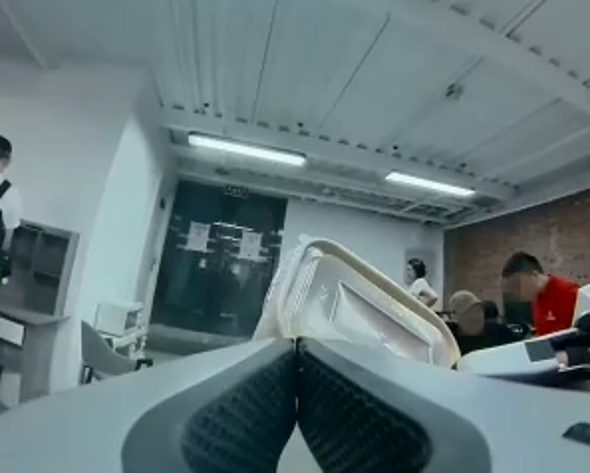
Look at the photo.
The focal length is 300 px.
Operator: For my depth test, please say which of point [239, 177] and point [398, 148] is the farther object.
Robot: point [239, 177]
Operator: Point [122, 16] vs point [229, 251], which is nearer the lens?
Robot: point [122, 16]
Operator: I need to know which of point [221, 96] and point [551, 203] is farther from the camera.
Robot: point [551, 203]
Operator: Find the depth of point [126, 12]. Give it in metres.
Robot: roughly 1.93 meters
